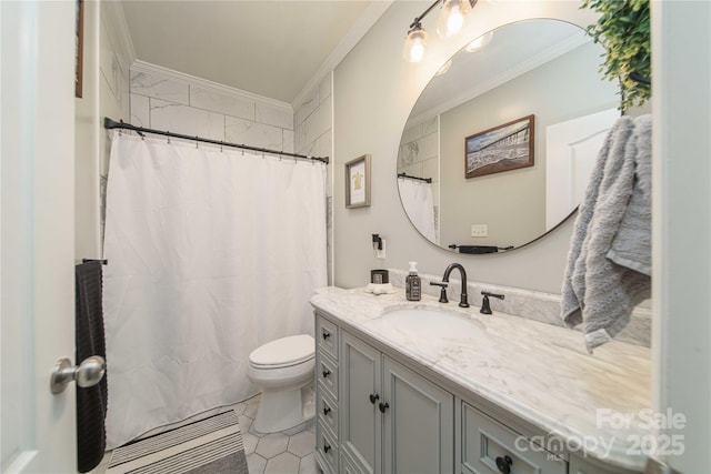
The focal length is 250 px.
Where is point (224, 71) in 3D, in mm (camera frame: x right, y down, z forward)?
(-1095, -1388, 2131)

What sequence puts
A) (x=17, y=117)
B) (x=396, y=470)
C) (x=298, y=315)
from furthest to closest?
(x=298, y=315), (x=396, y=470), (x=17, y=117)

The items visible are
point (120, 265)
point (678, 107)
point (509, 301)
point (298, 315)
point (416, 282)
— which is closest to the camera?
point (678, 107)

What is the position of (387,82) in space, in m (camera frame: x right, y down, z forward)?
(0.19, -0.92, 1.52)

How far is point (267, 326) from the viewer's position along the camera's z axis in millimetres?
1892

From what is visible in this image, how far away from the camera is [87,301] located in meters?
0.89

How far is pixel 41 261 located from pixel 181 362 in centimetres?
153

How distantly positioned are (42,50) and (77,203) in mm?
864

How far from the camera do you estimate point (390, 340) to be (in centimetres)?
76

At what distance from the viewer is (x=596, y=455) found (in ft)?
1.20

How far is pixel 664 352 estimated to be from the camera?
1.07ft

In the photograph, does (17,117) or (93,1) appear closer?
(17,117)

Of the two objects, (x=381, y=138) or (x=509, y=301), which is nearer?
(x=509, y=301)

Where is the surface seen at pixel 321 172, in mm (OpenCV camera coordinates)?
(-283, -537, 2119)

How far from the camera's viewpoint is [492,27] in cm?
103

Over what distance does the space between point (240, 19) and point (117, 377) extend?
2.28 metres

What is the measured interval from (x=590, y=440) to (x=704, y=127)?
0.45 metres

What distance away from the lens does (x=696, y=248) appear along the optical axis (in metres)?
0.31

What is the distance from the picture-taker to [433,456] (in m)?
0.66

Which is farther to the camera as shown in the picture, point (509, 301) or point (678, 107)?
point (509, 301)

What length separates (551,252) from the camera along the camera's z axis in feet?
2.92

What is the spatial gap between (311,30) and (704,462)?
2.30 metres

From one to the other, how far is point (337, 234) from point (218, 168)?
0.98 m
